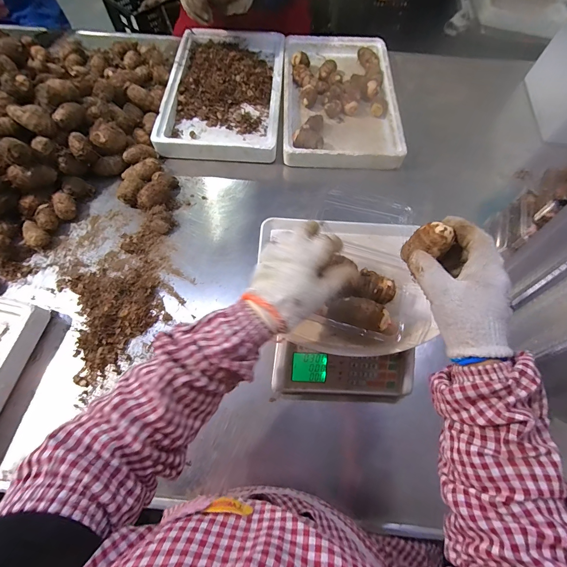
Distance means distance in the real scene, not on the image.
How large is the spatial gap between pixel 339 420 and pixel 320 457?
9.6cm

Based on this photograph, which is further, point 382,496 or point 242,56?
point 242,56

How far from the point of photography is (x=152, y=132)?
72.2 centimetres

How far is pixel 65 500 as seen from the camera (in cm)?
22.7

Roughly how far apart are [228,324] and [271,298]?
0.170 ft

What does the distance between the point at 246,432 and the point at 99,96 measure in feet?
2.65

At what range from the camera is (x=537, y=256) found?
1.656ft

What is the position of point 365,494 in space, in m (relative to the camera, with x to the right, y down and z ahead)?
(0.182, 0.471, 0.662)

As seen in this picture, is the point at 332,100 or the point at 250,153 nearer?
the point at 250,153

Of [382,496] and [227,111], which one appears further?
[227,111]

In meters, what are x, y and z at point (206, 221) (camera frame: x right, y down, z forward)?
(-0.178, -0.142, 0.683)

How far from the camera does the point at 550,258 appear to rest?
47.6 centimetres

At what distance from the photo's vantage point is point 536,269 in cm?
49.5

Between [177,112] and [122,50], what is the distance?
0.34 metres

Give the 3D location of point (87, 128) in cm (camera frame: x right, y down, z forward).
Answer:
(-45.2, -35.7, 68.4)

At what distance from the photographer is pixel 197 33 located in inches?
35.39

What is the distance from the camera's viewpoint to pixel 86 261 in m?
0.64

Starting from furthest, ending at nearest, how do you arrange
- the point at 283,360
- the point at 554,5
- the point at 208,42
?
the point at 554,5, the point at 208,42, the point at 283,360

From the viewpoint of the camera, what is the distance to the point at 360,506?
65.5 cm

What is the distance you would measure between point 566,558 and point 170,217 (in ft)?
2.45

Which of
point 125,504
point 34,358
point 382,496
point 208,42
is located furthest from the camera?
point 208,42

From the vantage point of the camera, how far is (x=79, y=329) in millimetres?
577

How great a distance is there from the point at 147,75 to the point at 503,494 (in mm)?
1152
